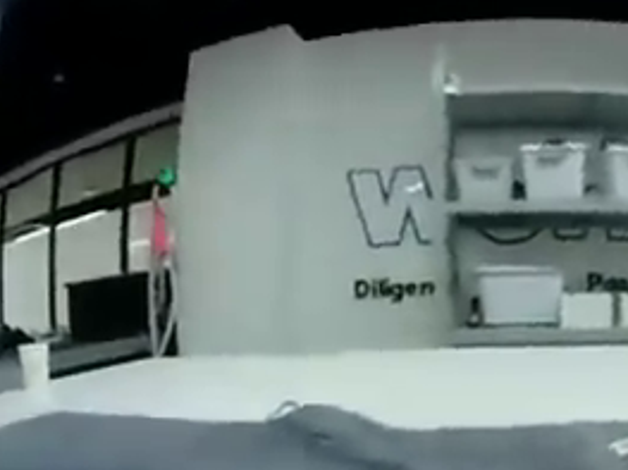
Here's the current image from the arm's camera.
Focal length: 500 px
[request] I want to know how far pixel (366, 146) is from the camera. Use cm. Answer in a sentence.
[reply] It's about 299 cm away.
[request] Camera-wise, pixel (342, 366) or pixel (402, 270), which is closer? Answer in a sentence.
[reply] Pretty sure it's pixel (342, 366).
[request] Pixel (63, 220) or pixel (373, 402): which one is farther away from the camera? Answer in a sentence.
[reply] The more distant is pixel (63, 220).
